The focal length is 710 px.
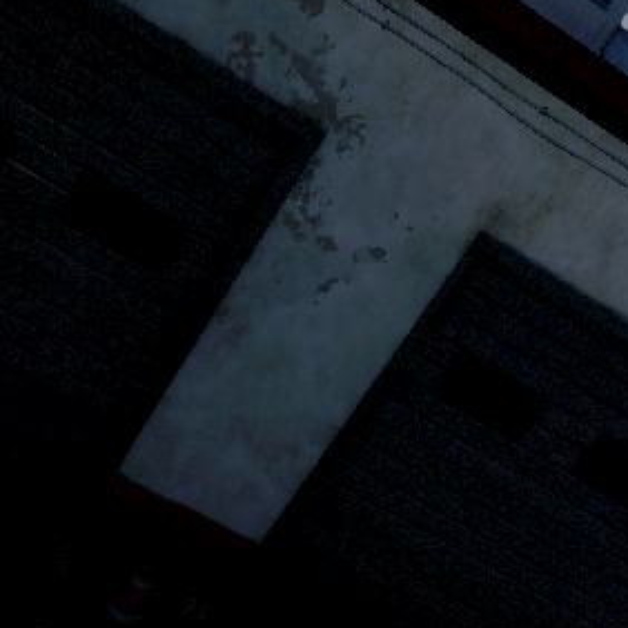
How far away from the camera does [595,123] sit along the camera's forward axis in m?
3.79

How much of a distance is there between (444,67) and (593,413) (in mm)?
2351

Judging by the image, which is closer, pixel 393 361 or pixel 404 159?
pixel 404 159

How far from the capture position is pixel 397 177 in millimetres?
3836

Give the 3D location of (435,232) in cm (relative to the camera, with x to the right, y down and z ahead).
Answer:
(67, -46, 395)

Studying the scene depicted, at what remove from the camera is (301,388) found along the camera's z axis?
4236mm

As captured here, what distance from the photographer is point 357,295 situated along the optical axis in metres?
4.05

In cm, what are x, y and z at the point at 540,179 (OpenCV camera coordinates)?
(122, -74, 388)

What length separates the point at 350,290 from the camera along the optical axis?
404 cm

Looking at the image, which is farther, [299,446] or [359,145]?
[299,446]

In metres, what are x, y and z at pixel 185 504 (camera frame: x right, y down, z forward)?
(-0.80, 1.16, 4.46)

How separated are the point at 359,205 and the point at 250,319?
0.89m

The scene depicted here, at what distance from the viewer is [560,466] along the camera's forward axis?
15.4 ft

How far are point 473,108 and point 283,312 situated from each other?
4.98 ft

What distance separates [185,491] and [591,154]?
10.0ft

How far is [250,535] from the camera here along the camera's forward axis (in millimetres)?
4560

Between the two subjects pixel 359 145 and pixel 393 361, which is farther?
pixel 393 361

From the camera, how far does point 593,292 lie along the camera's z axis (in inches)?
162

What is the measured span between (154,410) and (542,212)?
251 cm

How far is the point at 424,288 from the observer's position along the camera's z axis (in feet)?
13.3

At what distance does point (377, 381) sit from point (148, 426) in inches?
55.1
